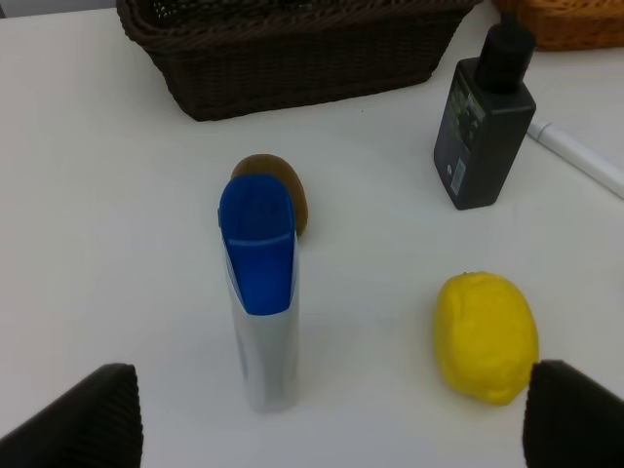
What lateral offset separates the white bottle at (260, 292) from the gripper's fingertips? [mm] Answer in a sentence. In the left-right direction, the white bottle at (260, 292) is displaced from the claw by 28 mm left.
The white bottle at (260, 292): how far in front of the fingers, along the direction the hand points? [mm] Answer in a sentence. Measured along the approach axis, the fingertips are short of the white bottle at (260, 292) by 128 mm.
